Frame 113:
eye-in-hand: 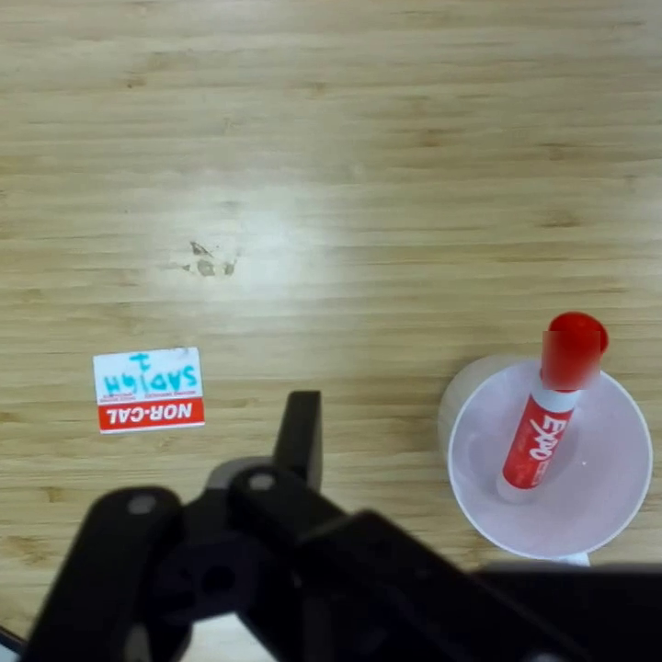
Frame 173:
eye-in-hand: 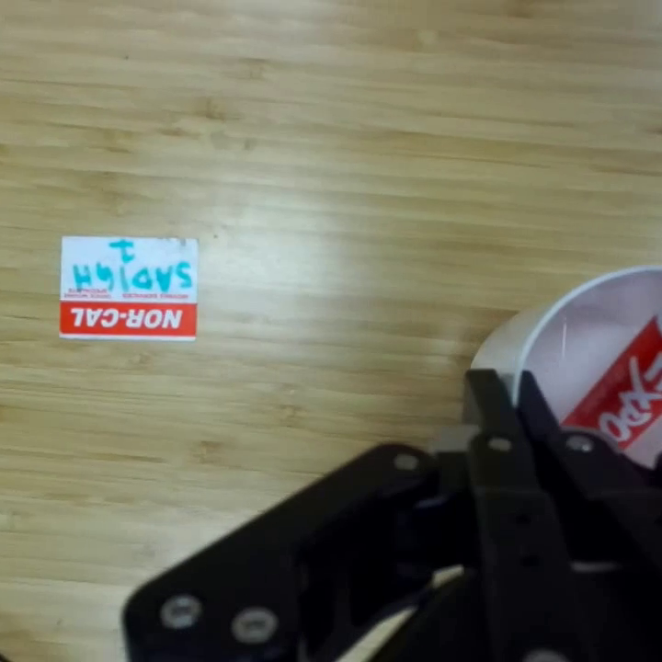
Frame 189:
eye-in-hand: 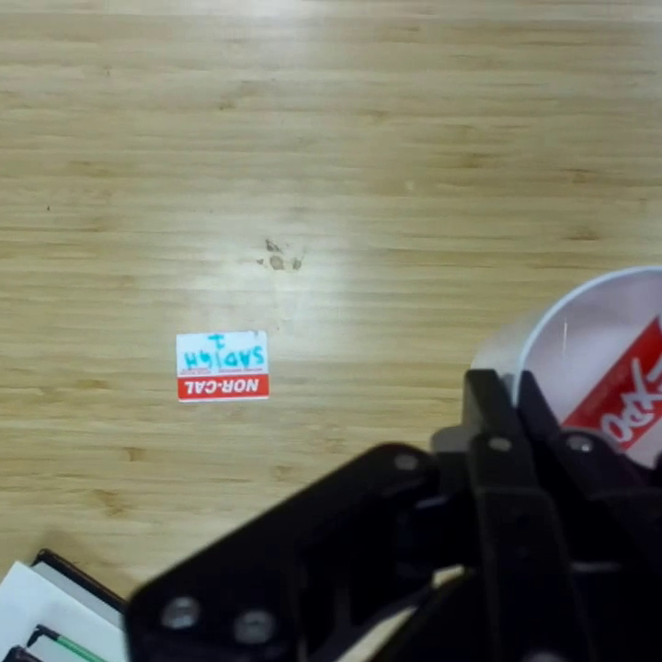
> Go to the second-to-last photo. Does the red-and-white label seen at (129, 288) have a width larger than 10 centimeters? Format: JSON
{"answer": false}
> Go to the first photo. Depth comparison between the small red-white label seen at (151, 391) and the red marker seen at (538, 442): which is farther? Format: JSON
{"answer": "small red-white label"}
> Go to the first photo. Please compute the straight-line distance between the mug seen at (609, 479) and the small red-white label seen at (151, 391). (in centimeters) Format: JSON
{"answer_cm": 21}
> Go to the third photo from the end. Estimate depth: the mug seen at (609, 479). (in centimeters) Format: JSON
{"answer_cm": 26}
